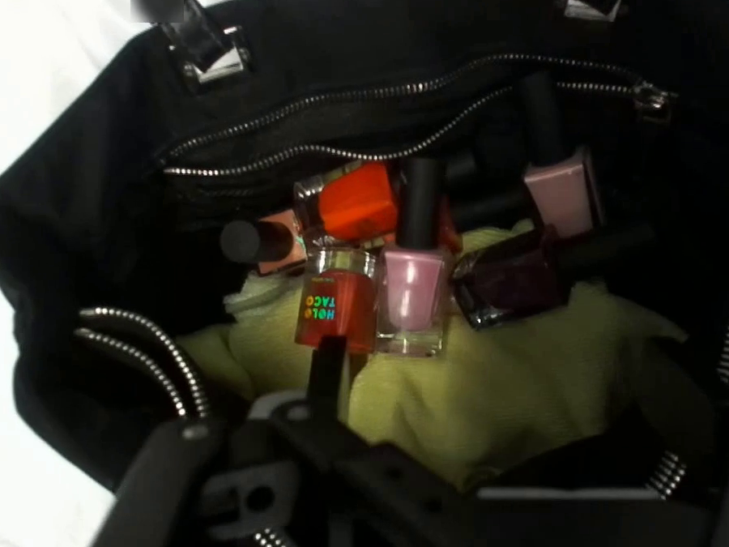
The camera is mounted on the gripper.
From the viewpoint of this photo, pixel column 112, row 430 is 17.1 cm away.
Pixel column 236, row 11 is at a depth of 19.7 cm.
Between pixel column 163, row 143 and pixel column 251, row 354, the object deeper in the scene is pixel column 251, row 354.
